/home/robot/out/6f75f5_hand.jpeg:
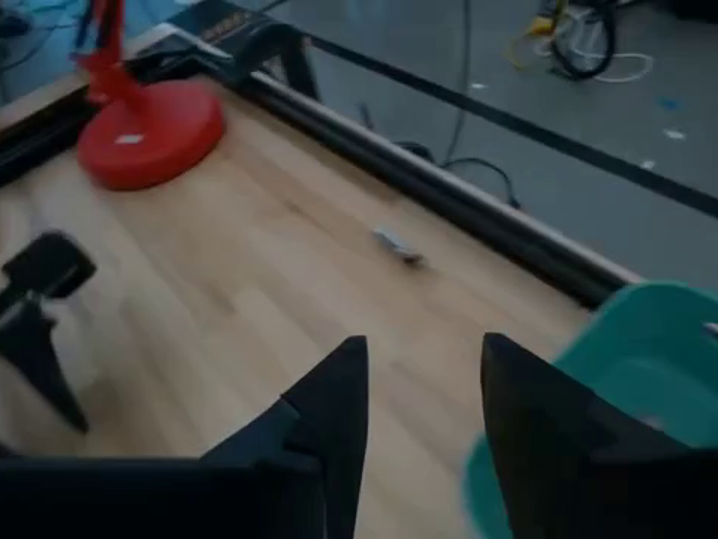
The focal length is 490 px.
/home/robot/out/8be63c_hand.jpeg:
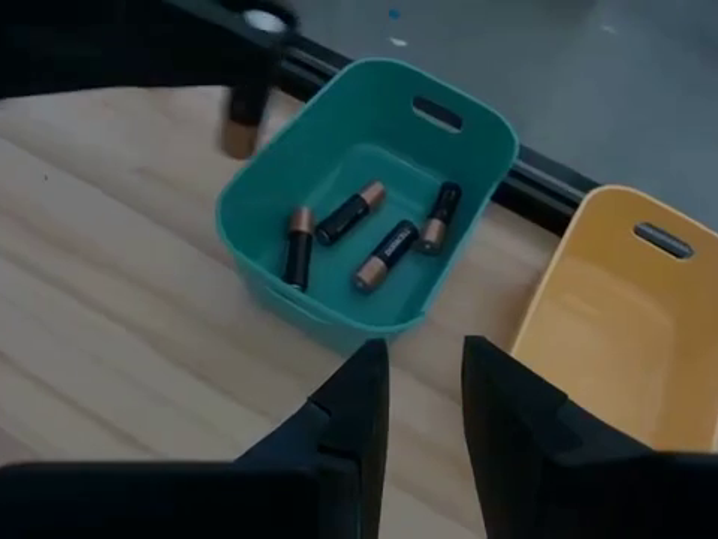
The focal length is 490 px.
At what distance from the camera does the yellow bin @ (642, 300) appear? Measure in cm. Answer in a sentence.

Seen from the camera, the yellow bin @ (642, 300) lies at a depth of 28.7 cm.

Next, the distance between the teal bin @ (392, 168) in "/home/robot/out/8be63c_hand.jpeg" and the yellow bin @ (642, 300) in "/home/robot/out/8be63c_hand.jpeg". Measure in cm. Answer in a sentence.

The distance of the teal bin @ (392, 168) in "/home/robot/out/8be63c_hand.jpeg" from the yellow bin @ (642, 300) in "/home/robot/out/8be63c_hand.jpeg" is about 17.1 cm.

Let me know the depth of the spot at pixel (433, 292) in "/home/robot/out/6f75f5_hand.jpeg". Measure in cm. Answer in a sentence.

The scene depth at the spot at pixel (433, 292) in "/home/robot/out/6f75f5_hand.jpeg" is 32.7 cm.

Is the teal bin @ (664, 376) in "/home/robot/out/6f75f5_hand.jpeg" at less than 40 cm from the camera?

Yes

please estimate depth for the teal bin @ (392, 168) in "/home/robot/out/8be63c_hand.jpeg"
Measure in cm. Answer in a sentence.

Looking through the camera, the teal bin @ (392, 168) in "/home/robot/out/8be63c_hand.jpeg" is about 30.8 cm away.

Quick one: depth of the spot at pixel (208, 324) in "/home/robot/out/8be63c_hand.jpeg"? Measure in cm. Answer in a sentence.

The distance between the lens and the spot at pixel (208, 324) in "/home/robot/out/8be63c_hand.jpeg" is 24.5 cm.

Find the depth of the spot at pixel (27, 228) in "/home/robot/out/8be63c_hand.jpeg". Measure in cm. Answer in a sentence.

The spot at pixel (27, 228) in "/home/robot/out/8be63c_hand.jpeg" has a depth from the camera of 25.6 cm.

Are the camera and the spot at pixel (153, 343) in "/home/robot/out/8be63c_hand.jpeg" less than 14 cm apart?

No

